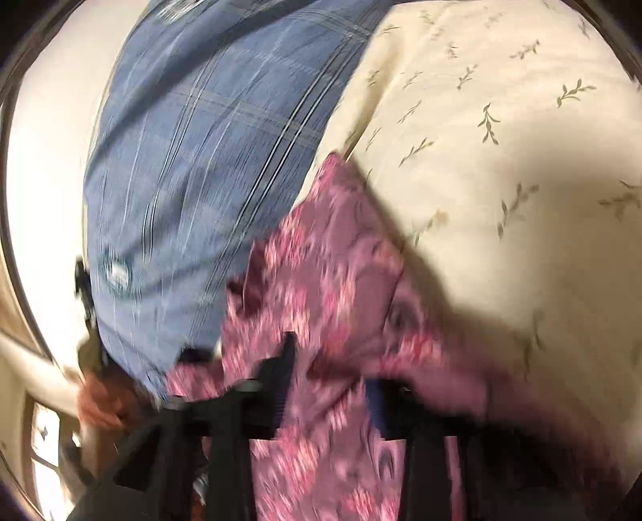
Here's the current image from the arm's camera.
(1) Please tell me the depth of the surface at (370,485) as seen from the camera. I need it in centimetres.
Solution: 8.8 centimetres.
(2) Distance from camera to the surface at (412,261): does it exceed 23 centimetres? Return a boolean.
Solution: False
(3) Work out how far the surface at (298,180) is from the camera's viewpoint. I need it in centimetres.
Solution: 28.6 centimetres.
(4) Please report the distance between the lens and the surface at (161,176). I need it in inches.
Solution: 11.2 inches.
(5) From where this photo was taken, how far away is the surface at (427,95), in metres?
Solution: 0.133 metres.
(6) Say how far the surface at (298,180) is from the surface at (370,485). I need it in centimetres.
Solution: 30.1 centimetres.
